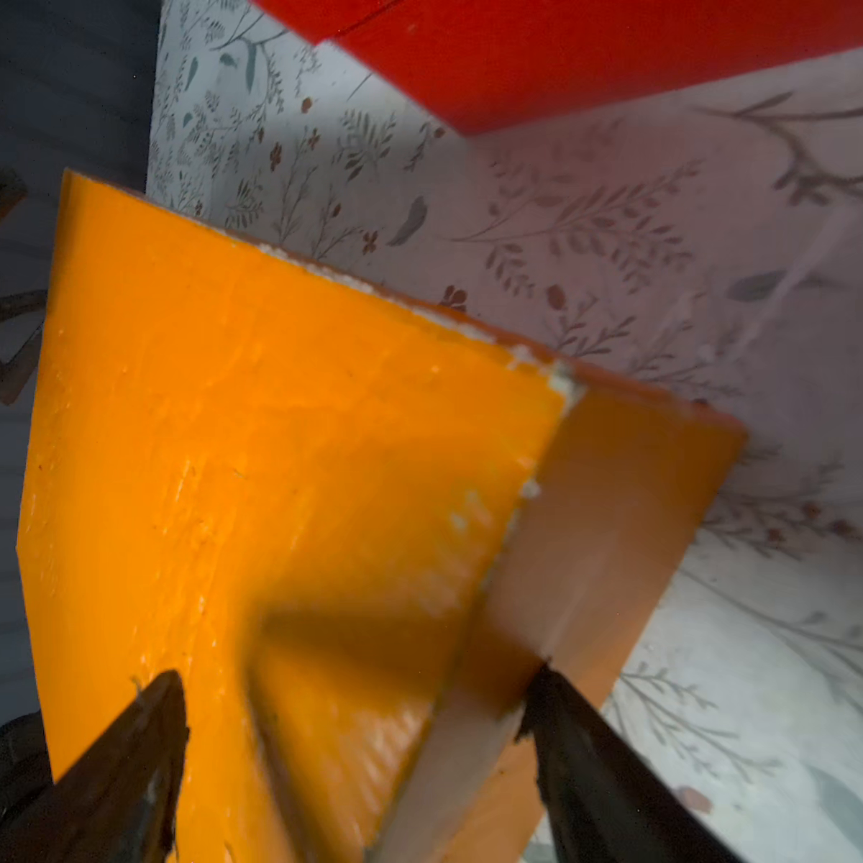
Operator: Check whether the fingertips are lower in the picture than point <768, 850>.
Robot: No.
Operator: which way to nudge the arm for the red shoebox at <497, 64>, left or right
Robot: Right.
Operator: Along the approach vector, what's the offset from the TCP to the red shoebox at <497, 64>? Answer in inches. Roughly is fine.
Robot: 5 inches.
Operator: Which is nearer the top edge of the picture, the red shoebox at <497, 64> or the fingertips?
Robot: The red shoebox at <497, 64>.
